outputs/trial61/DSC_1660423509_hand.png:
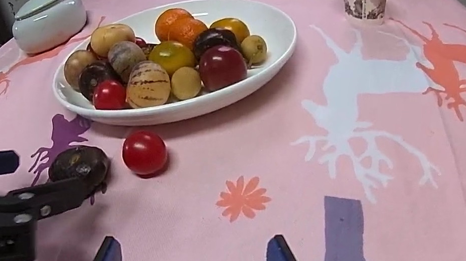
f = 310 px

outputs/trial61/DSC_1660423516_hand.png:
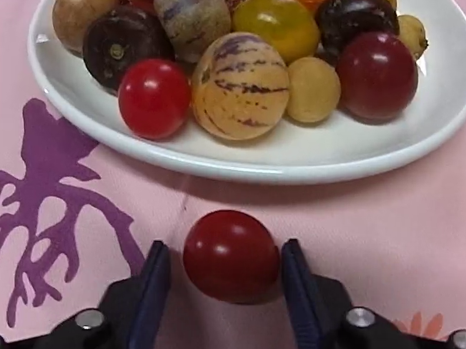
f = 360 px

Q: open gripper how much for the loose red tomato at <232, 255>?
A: About 3.2 cm
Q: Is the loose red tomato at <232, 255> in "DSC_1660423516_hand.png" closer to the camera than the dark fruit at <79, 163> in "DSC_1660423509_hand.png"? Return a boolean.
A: True
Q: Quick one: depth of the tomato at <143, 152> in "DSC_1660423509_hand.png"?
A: About 20.9 cm
